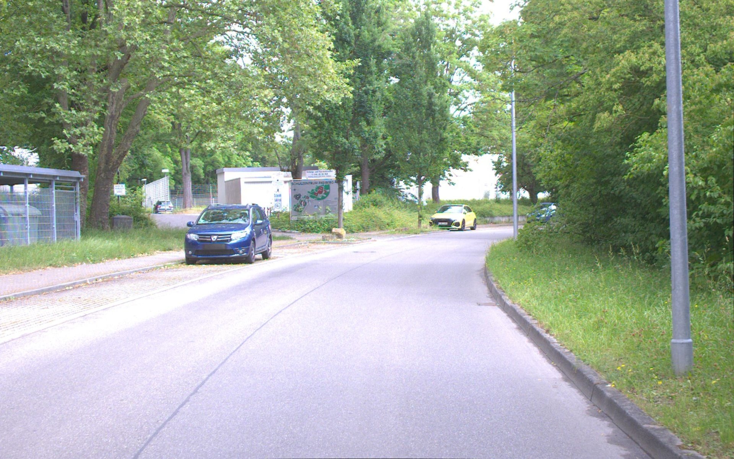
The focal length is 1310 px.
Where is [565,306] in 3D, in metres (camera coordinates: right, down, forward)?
(2.41, 0.98, 15.76)

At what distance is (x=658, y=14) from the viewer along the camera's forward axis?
819 inches

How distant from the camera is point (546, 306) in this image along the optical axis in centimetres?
1654

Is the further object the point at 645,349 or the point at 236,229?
the point at 236,229

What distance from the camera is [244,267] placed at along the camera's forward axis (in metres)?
31.0

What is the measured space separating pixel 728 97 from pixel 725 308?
11.6 ft

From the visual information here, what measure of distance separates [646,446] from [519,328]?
26.7 ft

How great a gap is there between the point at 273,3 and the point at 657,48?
24.3m

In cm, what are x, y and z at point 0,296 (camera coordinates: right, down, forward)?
(-591, 115, 2129)

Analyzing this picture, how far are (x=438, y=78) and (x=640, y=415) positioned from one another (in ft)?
190

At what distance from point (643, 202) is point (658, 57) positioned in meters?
7.64

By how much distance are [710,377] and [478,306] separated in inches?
418

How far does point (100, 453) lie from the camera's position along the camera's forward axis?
326 inches

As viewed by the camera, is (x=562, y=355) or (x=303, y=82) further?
(x=303, y=82)

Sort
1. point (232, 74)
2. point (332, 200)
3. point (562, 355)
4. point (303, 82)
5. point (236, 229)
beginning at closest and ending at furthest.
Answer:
point (562, 355), point (236, 229), point (232, 74), point (303, 82), point (332, 200)

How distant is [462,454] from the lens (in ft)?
27.2

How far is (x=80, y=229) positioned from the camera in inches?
1576

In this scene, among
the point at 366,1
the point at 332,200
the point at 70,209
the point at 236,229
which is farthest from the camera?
the point at 332,200

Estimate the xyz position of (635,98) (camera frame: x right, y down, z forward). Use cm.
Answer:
(427, -198, 2061)

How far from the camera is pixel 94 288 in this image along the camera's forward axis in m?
24.1

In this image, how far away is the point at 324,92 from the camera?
45211 mm

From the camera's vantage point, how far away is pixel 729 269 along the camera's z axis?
16.5m

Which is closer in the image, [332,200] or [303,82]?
[303,82]
